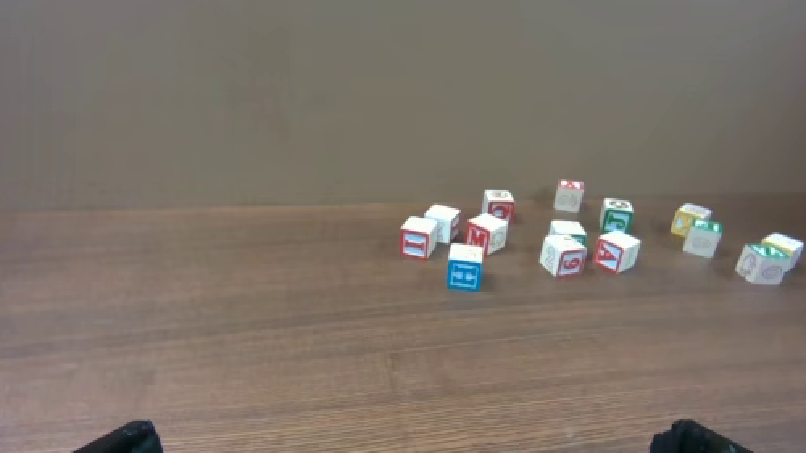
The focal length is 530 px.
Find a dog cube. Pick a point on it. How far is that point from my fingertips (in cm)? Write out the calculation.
Where the fingertips would meet: pixel (411, 449), depth ≈ 9.5 cm
Dog cube: pixel (618, 245), depth ≈ 50.5 cm
Ahead = object depth - fingertip depth = 50.5 - 9.5 = 41.0 cm
Right of the fingertips ≈ 19.5 cm
Down from the fingertips ≈ -5.1 cm
Total distance = sqrt(ahead^2 + right^2 + down^2) = sqrt(41.0^2 + 19.5^2 + (-5.1)^2) = 45.7 cm
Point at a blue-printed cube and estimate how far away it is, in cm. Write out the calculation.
Position in the image: (465, 253)
Edge pixels: (465, 245), (465, 289)
Apparent size = 289 - 245 = 44 px
Real size ≈ 3.9 cm
Depth = focal length * real size / apparent size = 530 * 3.9 / 44 = 47.0 cm
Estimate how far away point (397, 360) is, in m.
0.383
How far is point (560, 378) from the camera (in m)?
0.376
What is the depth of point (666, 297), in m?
0.482
